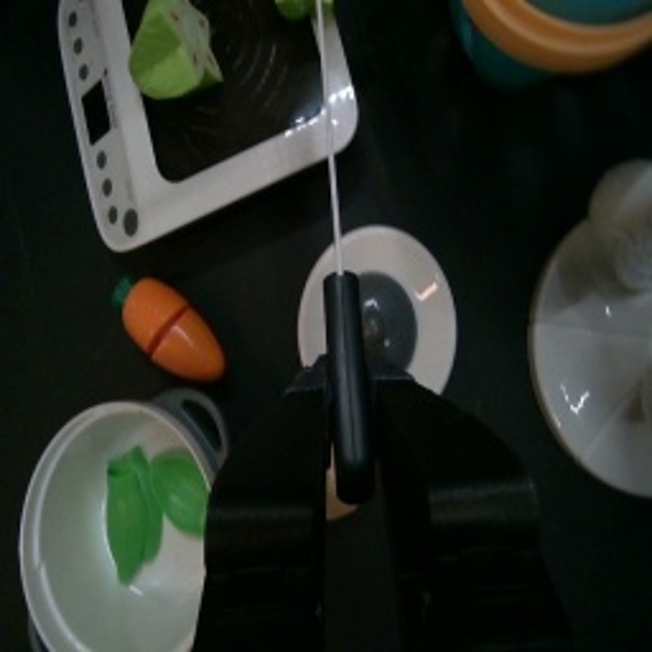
the point at (525,396) camera range (inches)	9.3
the point at (561,581) camera distance (inches)	9.0
camera range to the point at (271,396) (inches)	9.9
